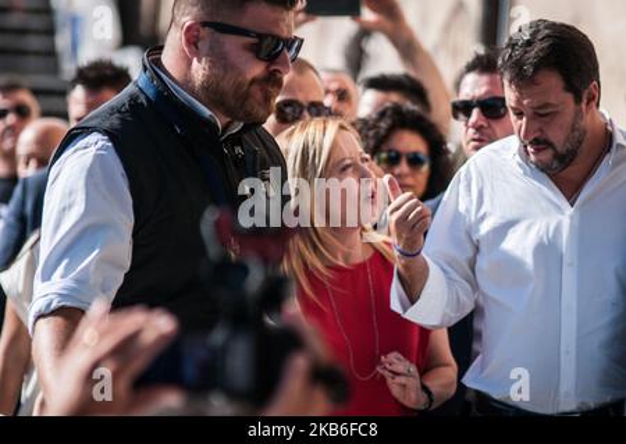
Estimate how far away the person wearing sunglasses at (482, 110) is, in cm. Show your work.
Opposite edges: (471, 58), (488, 144)
Real span ≈ 29.5 cm
Apparent span = √((488 - 471)² + (144 - 58)²) = 88 px
Focal length ≈ 1300 px
Distance = focal length × real span / apparent span = 1300 × 29.5 / 88 = 435.8 cm
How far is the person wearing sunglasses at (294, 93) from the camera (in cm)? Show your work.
Opposite edges: (265, 122), (324, 98)
Real span ≈ 23.7 cm
Apparent span = √((324 - 265)² + (122 - 98)²) = 64 px
Distance = focal length × real span / apparent span = 1300 × 23.7 / 64 = 481.4 cm
